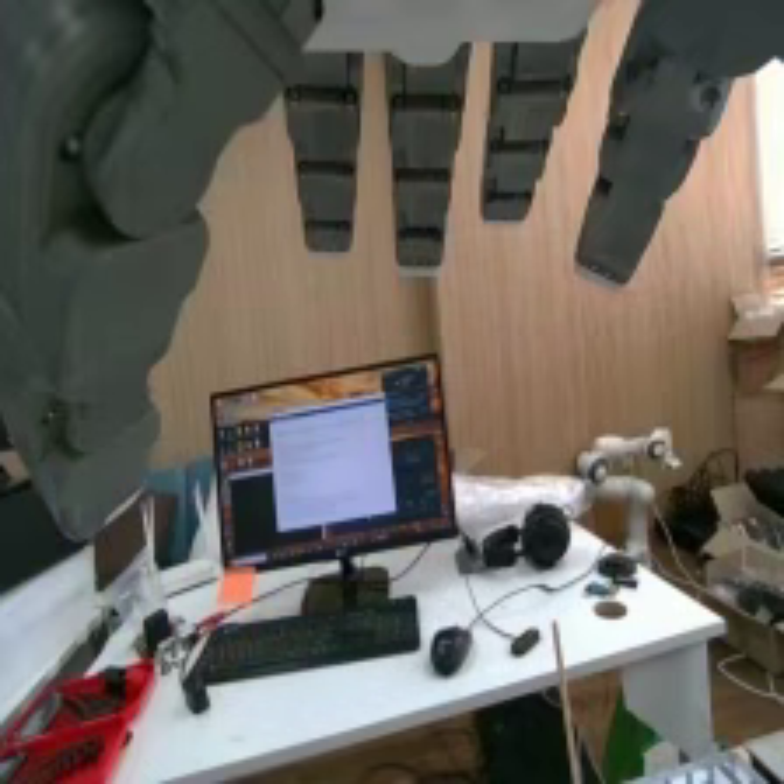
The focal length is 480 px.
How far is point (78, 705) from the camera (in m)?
0.828
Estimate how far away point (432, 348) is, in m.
2.712
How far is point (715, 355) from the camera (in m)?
2.876
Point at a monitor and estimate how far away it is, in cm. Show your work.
Pixel: (344, 463)
Opposite edges: (217, 481), (446, 449)
Apparent size = √((446 - 217)² + (481 - 449)²) = 231 px
True size ≈ 51.7 cm
Depth = focal length · true size / apparent size = 480 · 51.7 / 231 = 107.4 cm
